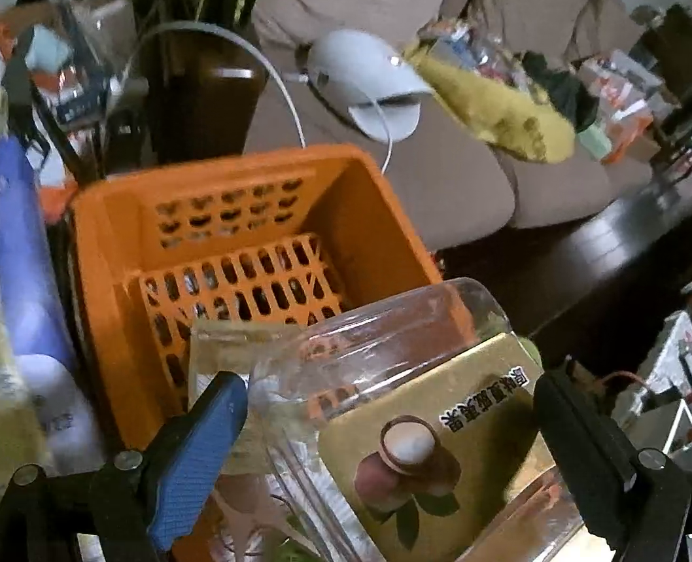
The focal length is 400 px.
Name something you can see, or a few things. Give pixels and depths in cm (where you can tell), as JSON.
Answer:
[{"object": "clear jar", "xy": [405, 434]}, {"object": "orange basket", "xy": [235, 237], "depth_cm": 33.8}]

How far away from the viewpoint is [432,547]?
0.270 feet

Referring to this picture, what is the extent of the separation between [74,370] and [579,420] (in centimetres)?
22.9

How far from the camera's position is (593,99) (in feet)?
3.053

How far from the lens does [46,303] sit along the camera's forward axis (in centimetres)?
18.2

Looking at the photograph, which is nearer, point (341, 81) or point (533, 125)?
point (341, 81)

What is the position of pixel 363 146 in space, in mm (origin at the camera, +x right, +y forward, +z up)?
(25, 588, 203)

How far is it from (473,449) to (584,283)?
5.315 ft

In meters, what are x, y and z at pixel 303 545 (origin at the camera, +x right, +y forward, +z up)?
(-0.030, 0.208, -0.161)

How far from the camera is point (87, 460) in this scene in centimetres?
15.2

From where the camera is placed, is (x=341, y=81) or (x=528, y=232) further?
(x=528, y=232)

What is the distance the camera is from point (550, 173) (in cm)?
84.3

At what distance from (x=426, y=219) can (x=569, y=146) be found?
46.3 centimetres

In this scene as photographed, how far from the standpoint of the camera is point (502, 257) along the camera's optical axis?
4.100 ft

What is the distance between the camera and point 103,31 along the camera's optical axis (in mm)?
435

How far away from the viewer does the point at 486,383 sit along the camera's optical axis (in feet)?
0.335

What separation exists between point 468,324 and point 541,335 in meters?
1.206

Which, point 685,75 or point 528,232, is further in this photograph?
point 685,75
